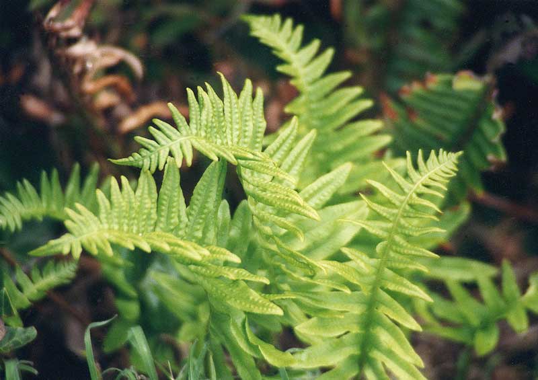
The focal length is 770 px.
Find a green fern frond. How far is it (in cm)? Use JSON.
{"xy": [175, 242], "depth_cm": 48.3}
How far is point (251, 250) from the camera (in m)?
0.591
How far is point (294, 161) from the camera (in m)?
0.567
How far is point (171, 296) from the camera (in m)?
0.627
